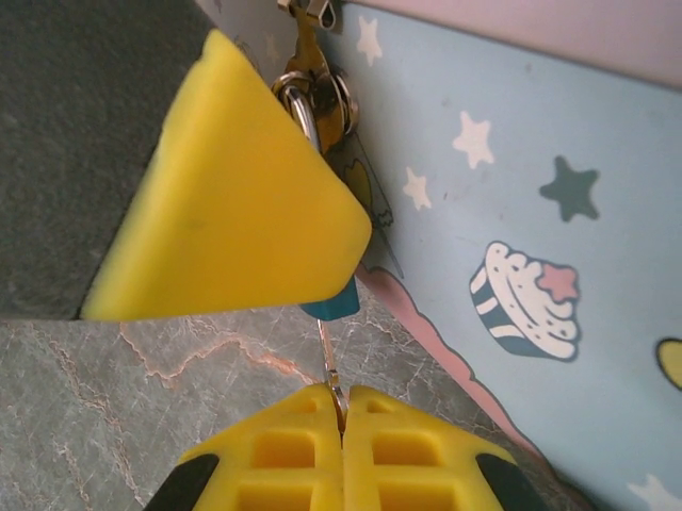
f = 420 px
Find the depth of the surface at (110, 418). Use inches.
8.4 inches.
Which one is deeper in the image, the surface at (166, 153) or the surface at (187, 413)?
The surface at (187, 413).
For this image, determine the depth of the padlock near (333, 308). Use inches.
3.1 inches.
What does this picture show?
It shows a close-up of yellow gripper fingers holding a thin metal piece beside a light blue decorated surface with metal hardware on it.
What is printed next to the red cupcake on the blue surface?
The printed cupcake isn't red; it is mostly white and blue with a pink star, and there are other stars printed around it.
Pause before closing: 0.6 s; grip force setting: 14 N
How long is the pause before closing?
The pause before closing is 0.6 s.
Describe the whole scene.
Yellow gripper fingers at the bottom hold a thin metal piece that leads up to a small teal object, mostly hidden behind a large yellow block with a dark grey part. A metal loop and brass-colored hardware are attached to a light blue surface decorated with stars and a cupcake. Beneath everything is a grey marbled surface with pinkish veins.
